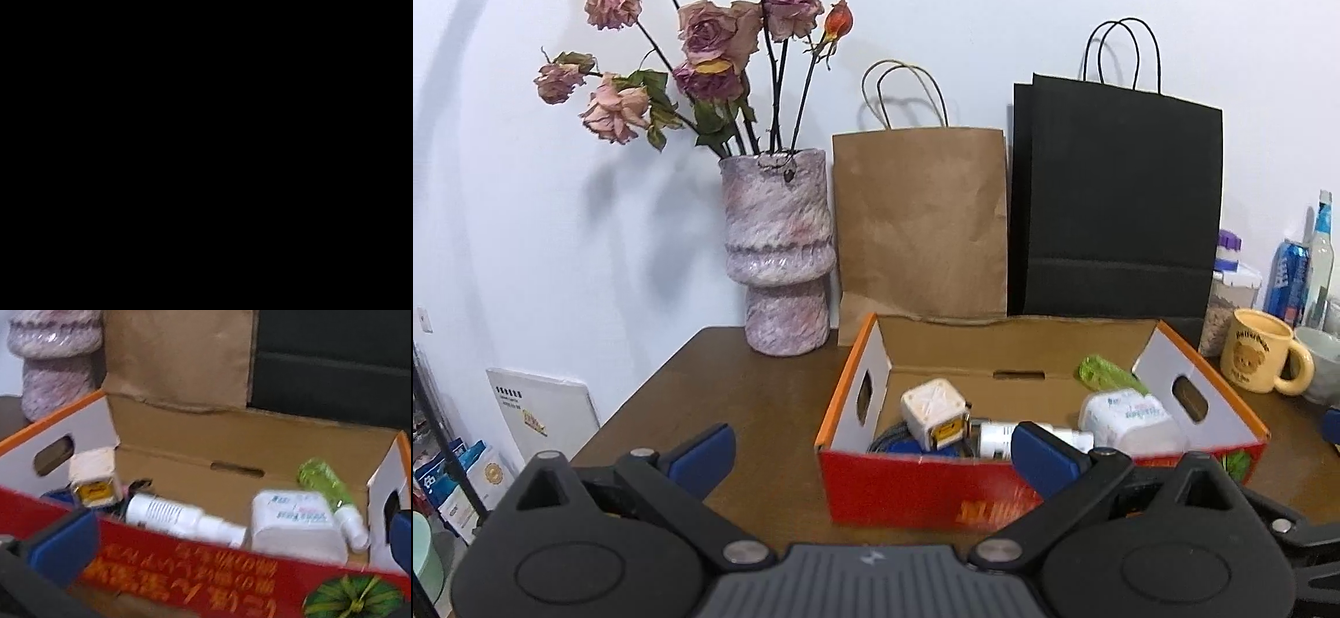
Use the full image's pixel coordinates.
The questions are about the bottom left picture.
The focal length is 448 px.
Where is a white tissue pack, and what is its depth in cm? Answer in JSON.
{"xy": [294, 523], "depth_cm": 31.6}
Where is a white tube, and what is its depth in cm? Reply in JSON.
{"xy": [179, 518], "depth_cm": 34.3}
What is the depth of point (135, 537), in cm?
25.7
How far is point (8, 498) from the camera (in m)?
0.276
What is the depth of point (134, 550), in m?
0.261
